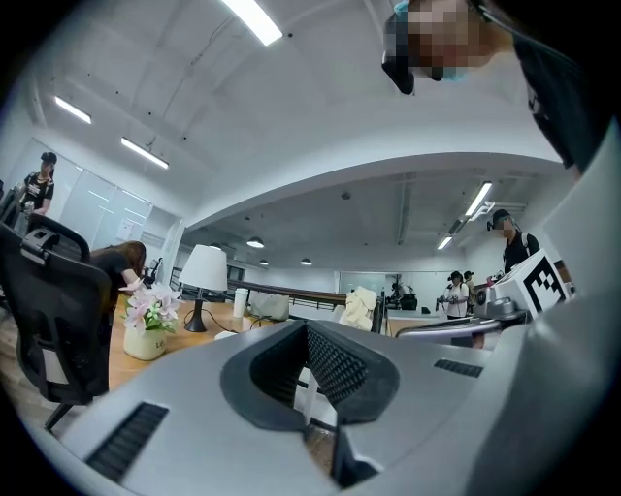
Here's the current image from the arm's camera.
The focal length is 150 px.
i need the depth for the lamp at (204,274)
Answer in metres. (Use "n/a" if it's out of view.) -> About 0.48 m
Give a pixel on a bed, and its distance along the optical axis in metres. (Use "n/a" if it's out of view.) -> n/a
